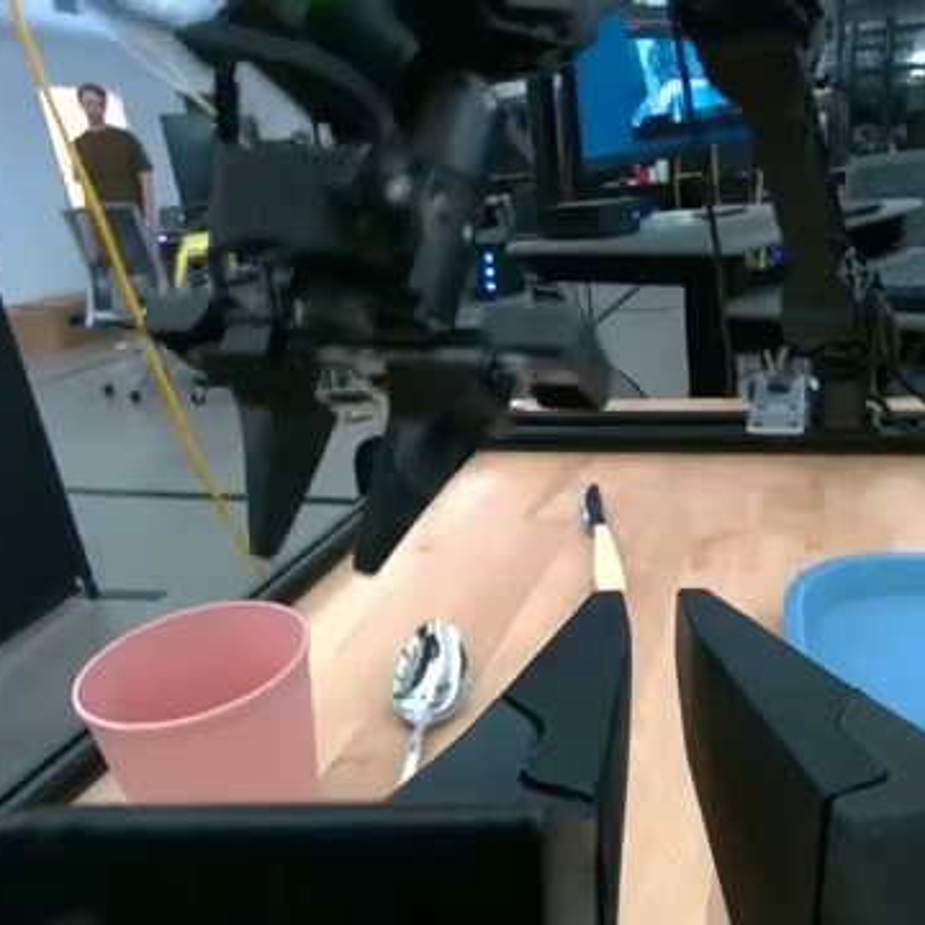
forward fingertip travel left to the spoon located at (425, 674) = 0.285 metres
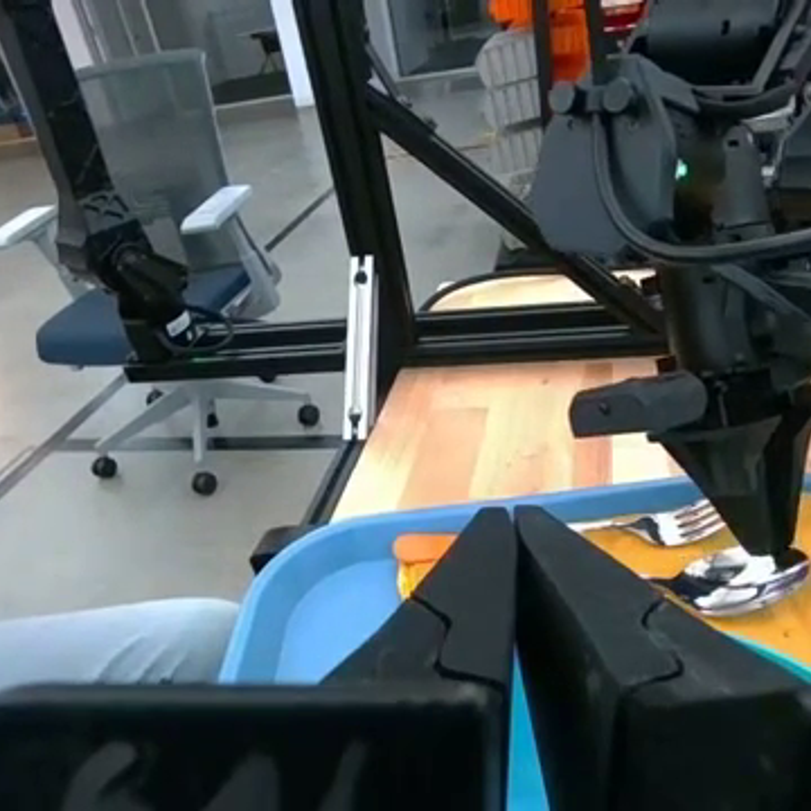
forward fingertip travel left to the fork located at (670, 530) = 0.260 metres
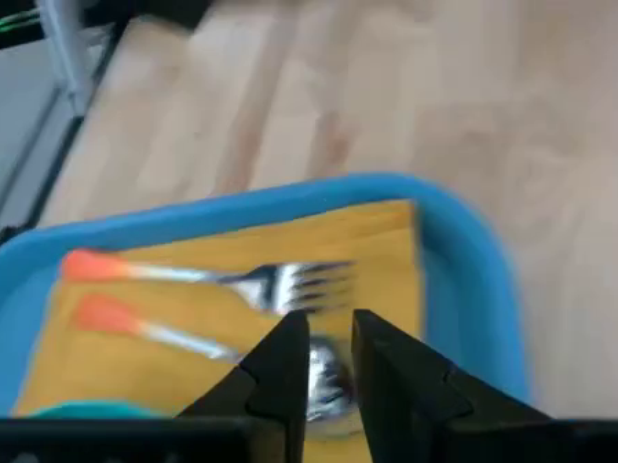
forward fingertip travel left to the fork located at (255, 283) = 0.107 metres
